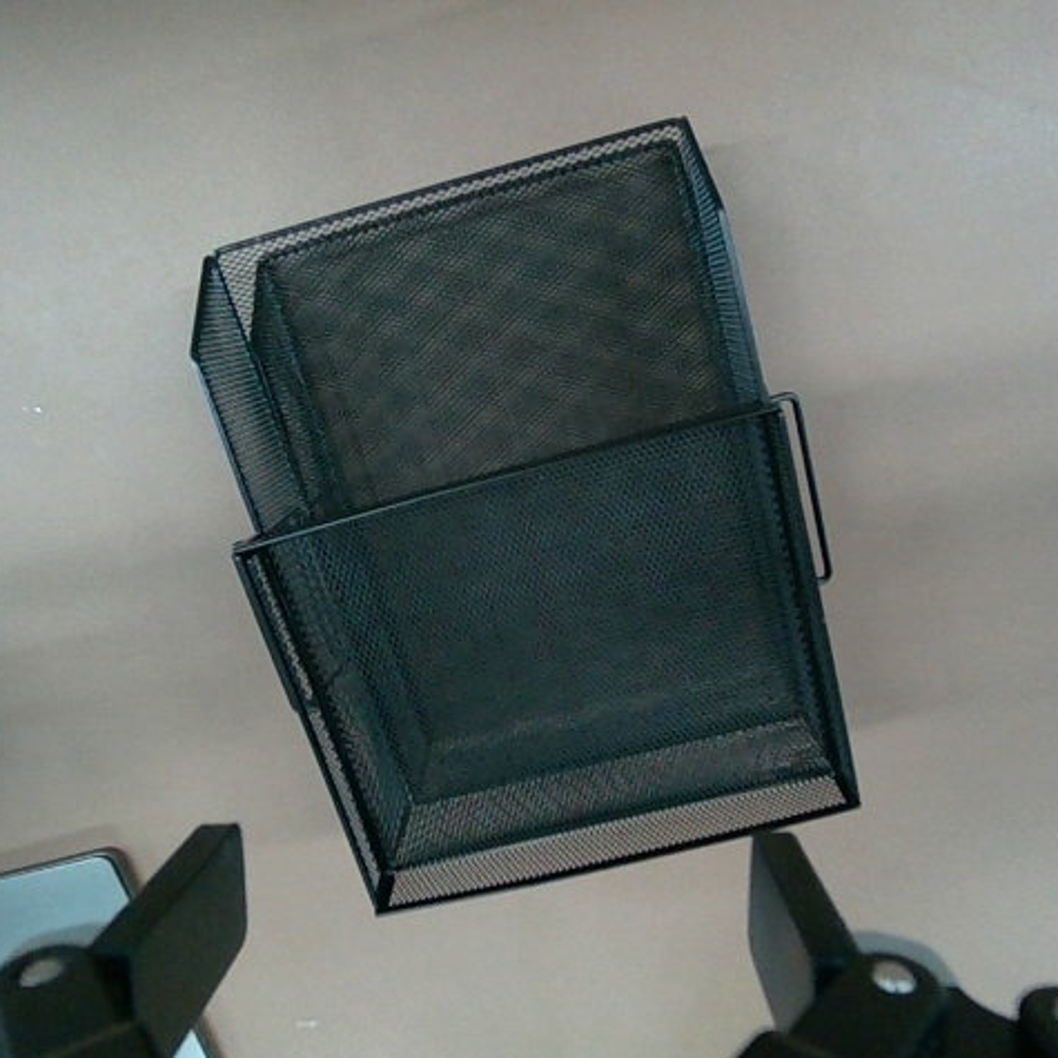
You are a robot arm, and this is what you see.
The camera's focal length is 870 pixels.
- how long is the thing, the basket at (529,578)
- 36.1 cm
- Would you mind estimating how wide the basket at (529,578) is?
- 25.4 cm
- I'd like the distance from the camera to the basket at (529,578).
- 53.8 cm
